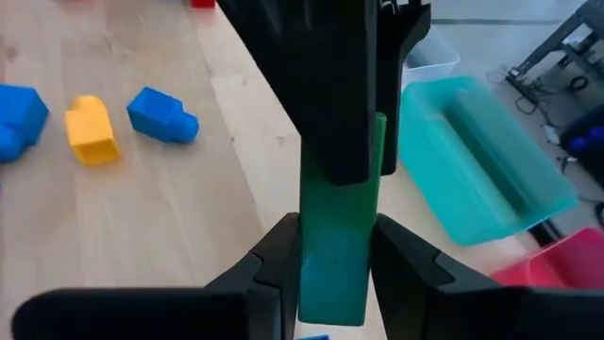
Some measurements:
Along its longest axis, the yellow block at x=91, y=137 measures 6cm.
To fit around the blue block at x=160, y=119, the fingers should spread 4cm.
